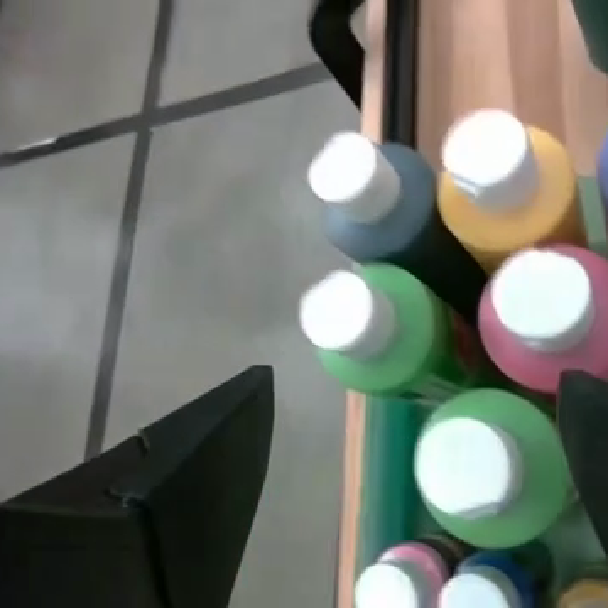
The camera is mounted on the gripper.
> Would pushing the pink bottle near 556,304 to the right, as seen from the camera, move it toward the green bottle near 397,347?
No.
> Would pushing the pink bottle near 556,304 to the right, as seen from the camera, move it toward the green bottle near 397,347?
No.
